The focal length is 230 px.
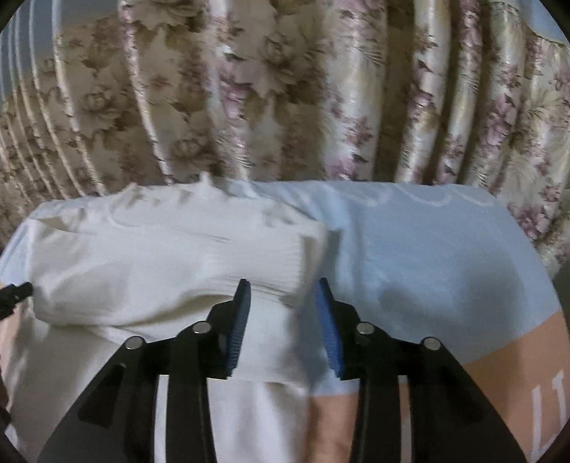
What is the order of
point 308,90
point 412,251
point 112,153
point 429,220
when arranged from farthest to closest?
point 112,153 → point 308,90 → point 429,220 → point 412,251

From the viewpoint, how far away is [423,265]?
18.4 cm

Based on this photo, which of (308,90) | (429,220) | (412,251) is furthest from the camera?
(308,90)

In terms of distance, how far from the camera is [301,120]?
1.425 feet

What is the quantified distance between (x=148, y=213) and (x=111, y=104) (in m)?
0.41

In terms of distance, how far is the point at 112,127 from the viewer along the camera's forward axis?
409mm

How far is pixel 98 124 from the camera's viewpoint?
369 mm

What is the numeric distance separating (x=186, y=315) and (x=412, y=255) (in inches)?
8.09

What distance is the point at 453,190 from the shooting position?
264 millimetres

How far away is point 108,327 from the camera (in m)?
0.14

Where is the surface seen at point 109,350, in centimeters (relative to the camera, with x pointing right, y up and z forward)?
(-14.7, -10.1, 13.1)

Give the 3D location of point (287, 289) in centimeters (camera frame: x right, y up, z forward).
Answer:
(0.2, -4.3, 16.4)

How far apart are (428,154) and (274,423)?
0.46 metres

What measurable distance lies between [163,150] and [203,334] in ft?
1.65

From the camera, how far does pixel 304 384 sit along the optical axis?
12.1 centimetres

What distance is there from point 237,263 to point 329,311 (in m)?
0.11

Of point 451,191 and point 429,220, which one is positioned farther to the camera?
point 451,191

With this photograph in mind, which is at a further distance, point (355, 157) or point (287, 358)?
point (355, 157)

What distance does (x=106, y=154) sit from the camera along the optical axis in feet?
1.39

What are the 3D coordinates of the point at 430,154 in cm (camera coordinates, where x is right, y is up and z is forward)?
(28.5, 14.9, 36.3)

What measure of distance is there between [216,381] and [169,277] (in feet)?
0.34

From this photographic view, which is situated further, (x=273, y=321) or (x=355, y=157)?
(x=355, y=157)

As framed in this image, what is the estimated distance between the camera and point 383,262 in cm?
19.0
